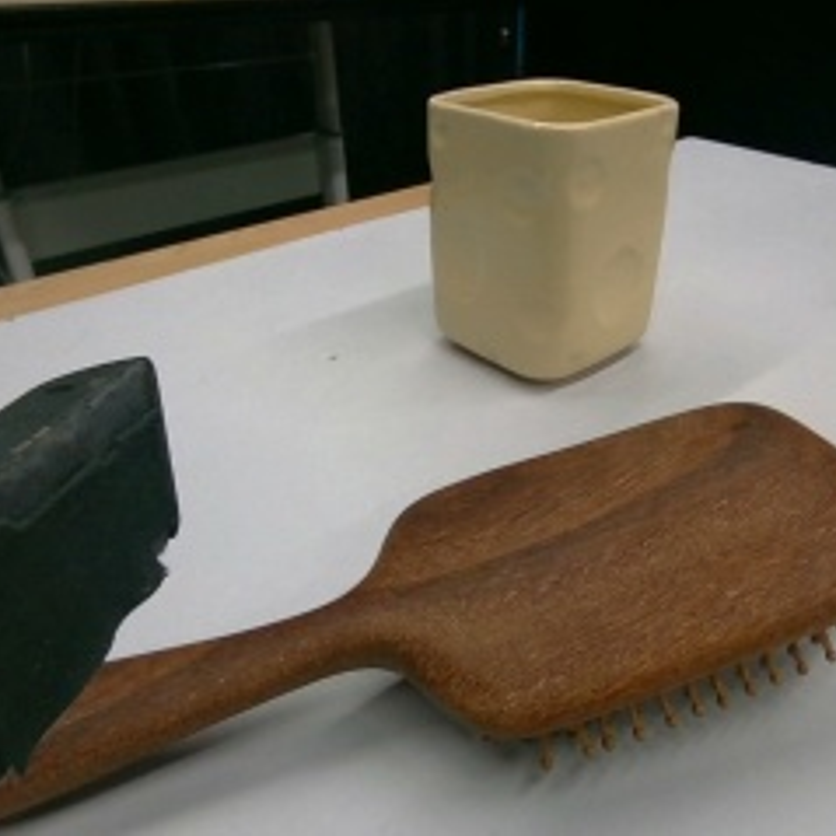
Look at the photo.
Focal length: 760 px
If the cup is to end up where the handle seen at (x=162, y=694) is now, must it go left or right in the camera view?
Answer:
Left.
If the photo is cropped starting at the upper edge, would the cup be removed before the handle?
Answer:
Yes.
Setting something down next to the cup but not between the cup and the handle, which side of the cup should it go, right or left?
Answer:
Right.
Suppose one were moved onto the camera's line of sight to the other, both keeping their distances. Which of the cup or the handle would do the blocking?
Answer:
The handle.
If a sensor reports each object's distance from the lens in meters, which reading would be higher, the handle or the cup?
Answer:
The cup.
If the robot collected items in top-down order as shown in the photo, which of the cup or the handle would be collected earlier?
Answer:
The cup.
